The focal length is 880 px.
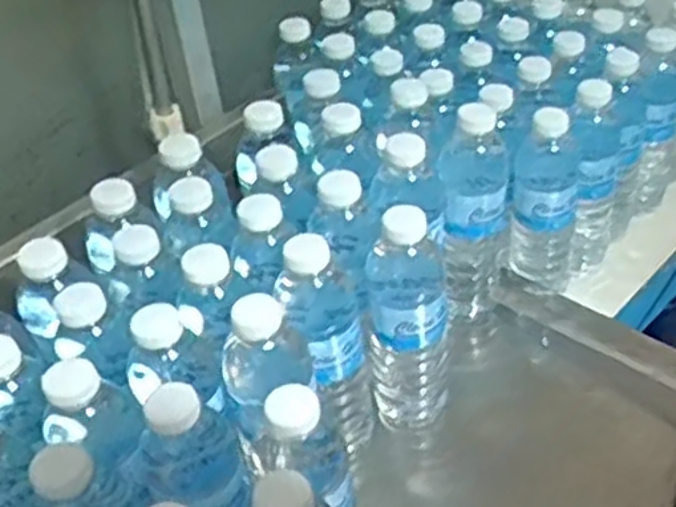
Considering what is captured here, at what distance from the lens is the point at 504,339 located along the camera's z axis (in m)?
0.792

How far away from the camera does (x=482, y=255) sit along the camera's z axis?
2.532 feet

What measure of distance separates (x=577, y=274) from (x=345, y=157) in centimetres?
29.9

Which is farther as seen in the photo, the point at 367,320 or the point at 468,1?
the point at 468,1

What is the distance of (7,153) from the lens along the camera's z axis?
886mm

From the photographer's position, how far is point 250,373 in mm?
565

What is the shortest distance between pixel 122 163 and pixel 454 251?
0.382m

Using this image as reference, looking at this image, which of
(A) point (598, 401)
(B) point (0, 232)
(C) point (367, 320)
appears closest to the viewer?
(C) point (367, 320)

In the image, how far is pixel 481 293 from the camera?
807 mm

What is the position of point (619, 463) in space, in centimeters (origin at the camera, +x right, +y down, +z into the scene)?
(22.6, 16.9, 68.1)

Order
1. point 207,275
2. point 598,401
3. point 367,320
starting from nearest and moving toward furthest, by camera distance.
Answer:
1. point 207,275
2. point 367,320
3. point 598,401

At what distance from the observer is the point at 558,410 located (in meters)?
0.728

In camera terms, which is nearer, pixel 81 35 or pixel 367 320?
pixel 367 320

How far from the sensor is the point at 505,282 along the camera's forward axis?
0.845m

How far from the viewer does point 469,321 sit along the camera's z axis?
80.6 centimetres

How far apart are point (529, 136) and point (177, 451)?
0.424m

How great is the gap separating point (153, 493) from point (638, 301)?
24.53 inches

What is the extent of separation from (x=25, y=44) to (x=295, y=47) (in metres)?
0.260

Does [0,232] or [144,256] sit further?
[0,232]

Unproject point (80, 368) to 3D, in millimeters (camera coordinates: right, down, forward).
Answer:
(-154, 70, 536)

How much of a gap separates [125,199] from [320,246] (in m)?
0.161

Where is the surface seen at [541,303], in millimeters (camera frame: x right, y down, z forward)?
(193, 47, 820)

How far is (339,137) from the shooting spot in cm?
72.4
